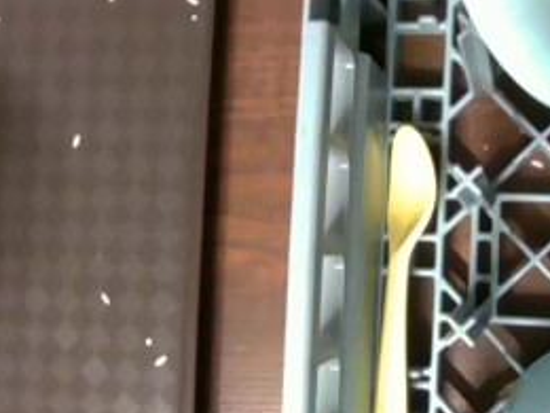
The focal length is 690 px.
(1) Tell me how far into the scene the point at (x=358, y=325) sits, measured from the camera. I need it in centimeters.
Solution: Depth: 28.5 centimeters.
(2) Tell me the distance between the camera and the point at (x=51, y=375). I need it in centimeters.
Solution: The depth is 38.1 centimeters.
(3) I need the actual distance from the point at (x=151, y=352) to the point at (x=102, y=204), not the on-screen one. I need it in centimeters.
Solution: It's about 8.0 centimeters.
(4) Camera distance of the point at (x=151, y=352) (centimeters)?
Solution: Estimated at 36.2 centimeters.
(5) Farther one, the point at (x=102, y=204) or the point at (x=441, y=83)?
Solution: My answer is the point at (x=102, y=204).
